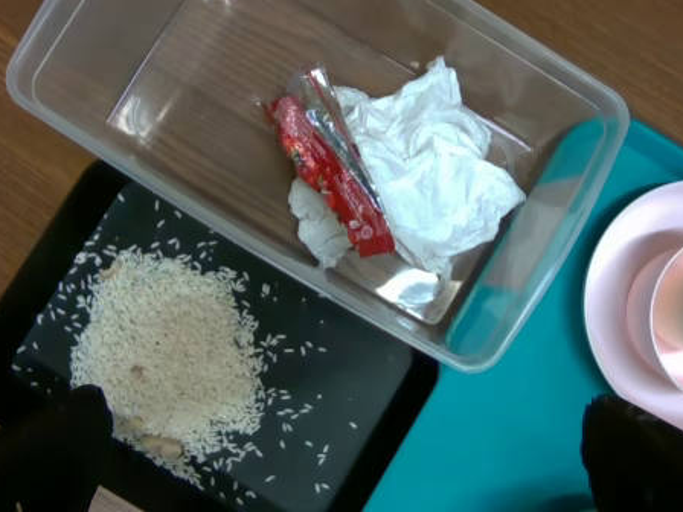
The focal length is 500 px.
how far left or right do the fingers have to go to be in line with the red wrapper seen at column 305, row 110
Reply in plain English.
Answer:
Best guess: 1.1 inches left.
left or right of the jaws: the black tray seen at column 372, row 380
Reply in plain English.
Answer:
For the black tray, it's right.
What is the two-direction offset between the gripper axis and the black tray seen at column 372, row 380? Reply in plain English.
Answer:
The gripper should go 0.7 inches right and 7.1 inches down.
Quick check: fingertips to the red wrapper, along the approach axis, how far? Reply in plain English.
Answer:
Approximately 10.1 inches.
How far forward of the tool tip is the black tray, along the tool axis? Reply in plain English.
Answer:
Roughly 8.3 inches.
